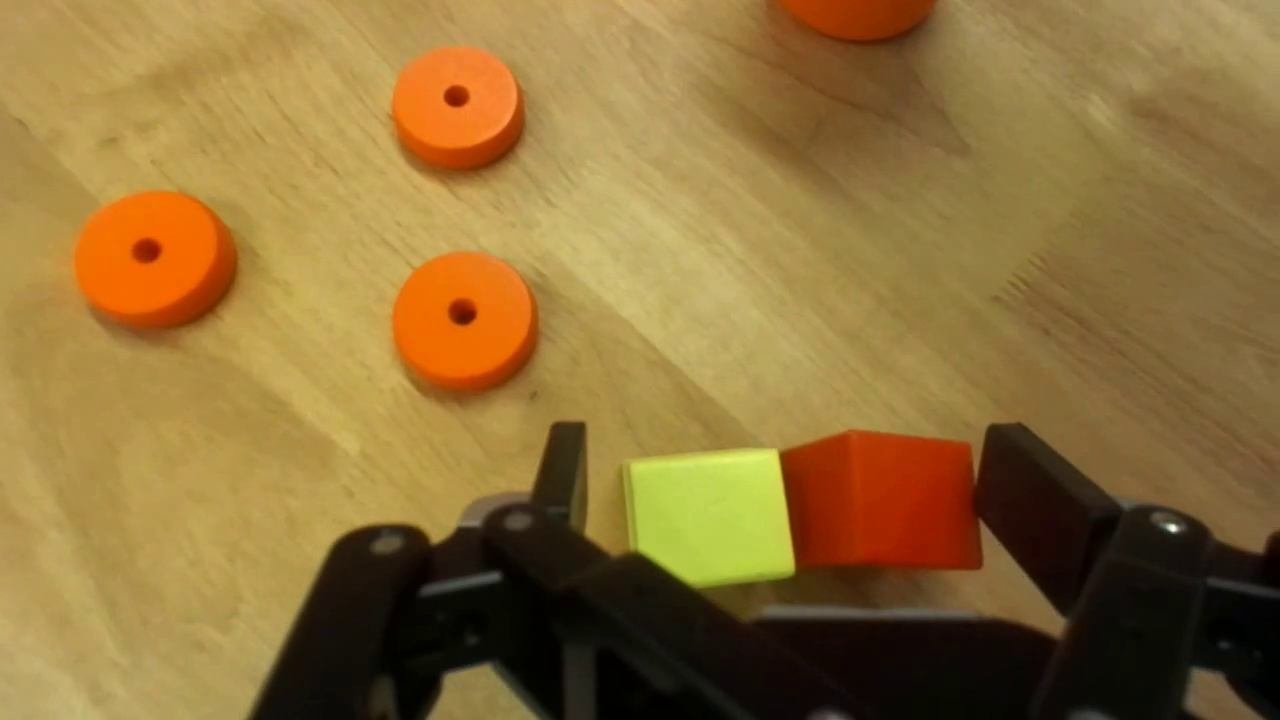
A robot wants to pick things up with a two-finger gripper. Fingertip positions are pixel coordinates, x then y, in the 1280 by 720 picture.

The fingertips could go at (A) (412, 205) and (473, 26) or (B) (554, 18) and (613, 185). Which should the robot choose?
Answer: A

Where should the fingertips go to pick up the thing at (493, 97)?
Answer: [[359, 138], [557, 95]]

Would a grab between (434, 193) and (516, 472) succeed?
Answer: Yes

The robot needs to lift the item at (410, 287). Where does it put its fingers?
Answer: [[363, 372], [569, 281]]

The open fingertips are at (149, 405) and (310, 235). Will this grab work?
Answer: No

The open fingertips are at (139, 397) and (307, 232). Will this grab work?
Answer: No

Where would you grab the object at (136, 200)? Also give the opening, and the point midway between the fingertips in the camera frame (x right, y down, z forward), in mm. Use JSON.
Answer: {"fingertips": [[78, 349], [244, 188]], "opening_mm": 59, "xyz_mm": [-127, -26, 195]}

